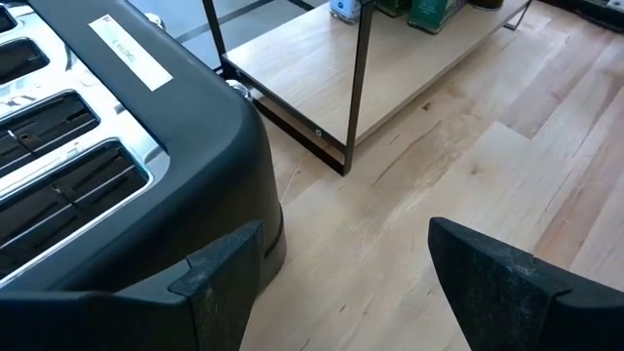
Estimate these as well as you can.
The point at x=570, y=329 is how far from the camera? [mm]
~53 mm
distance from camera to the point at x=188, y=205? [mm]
~130 mm
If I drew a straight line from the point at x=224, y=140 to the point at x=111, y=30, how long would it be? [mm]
~106 mm
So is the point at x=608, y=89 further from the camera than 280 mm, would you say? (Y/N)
Y
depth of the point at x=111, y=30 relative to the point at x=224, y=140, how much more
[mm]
~37 mm
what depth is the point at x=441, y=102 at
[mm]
~400 mm
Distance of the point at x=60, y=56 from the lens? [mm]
~176 mm
